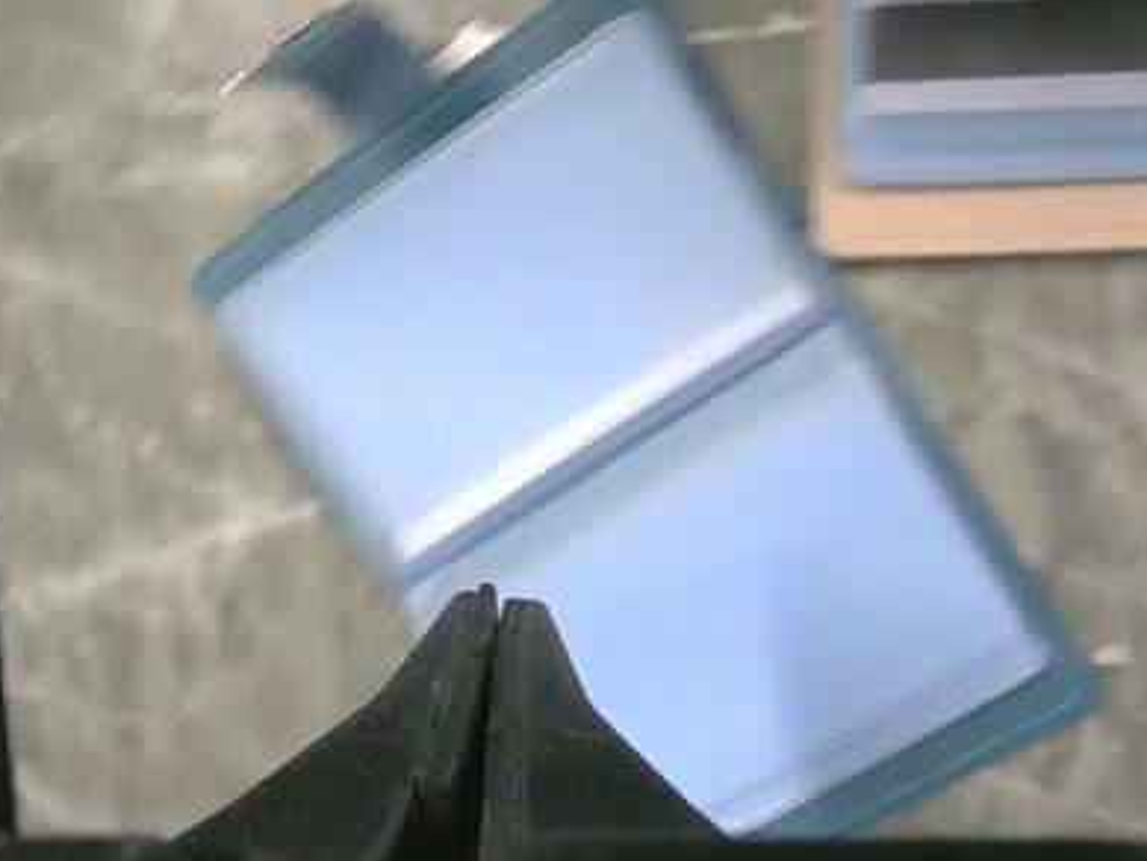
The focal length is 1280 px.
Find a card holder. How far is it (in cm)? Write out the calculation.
Pixel: (544, 328)
Opposite edges: (378, 571), (835, 280)
Span in the image = sqrt((835 - 378)^2 + (571 - 280)^2) = 542 px
Real span: about 10.0 cm
Distance from the camera = focal length * real span / span in the image = 1280 * 10.0 / 542 = 23.6 cm
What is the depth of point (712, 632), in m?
0.231
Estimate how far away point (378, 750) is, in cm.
9.5
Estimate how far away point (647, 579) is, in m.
0.232
